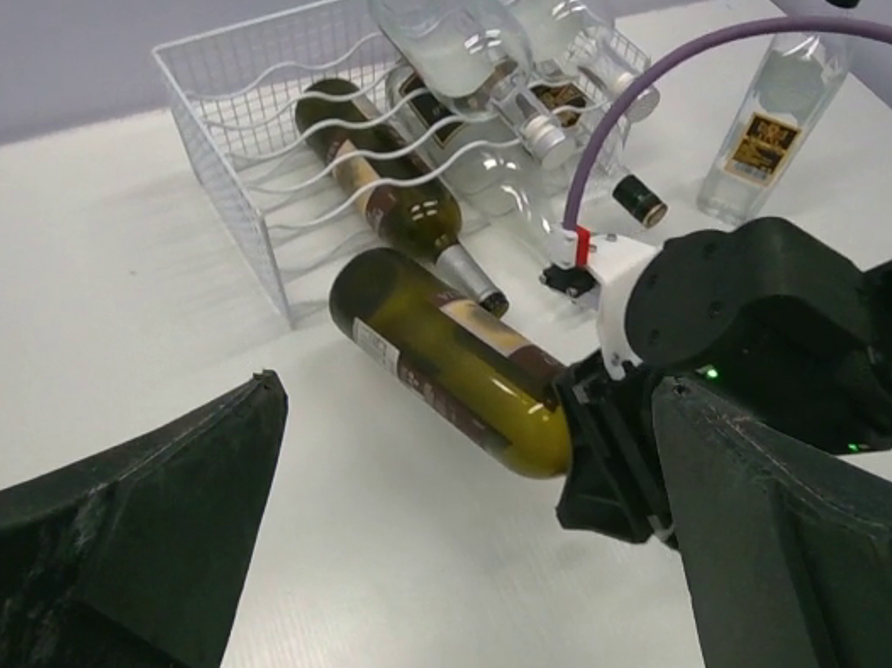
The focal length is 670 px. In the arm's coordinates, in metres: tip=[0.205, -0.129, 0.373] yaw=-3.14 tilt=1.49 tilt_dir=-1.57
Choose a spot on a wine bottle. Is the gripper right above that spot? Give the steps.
Wine bottle: pixel (463, 361)
Going straight down, the gripper lands at: (431, 643)
Offset right in the picture ≈ 0.008 m
Offset up in the picture ≈ 0.144 m
Picture right, in the arm's axes = (cos(yaw), sin(yaw)) = (cos(-3.14), sin(-3.14)) = (-1.000, -0.002)
Picture up, in the arm's axes = (-sin(yaw), cos(yaw)) = (0.002, -1.000)
Move = offset right · picture right + offset up · picture up = 0.008 · (-1.000, -0.002) + 0.144 · (0.002, -1.000) = (-0.008, -0.144) m
Target = tip + move = (0.205, -0.129) + (-0.008, -0.144) = (0.197, -0.273) m
Length of the move = √((-0.008)² + (-0.144)²) = 0.144 m
Lined up (within 0.02 m)? 0.144 ≥ 0.02, so no
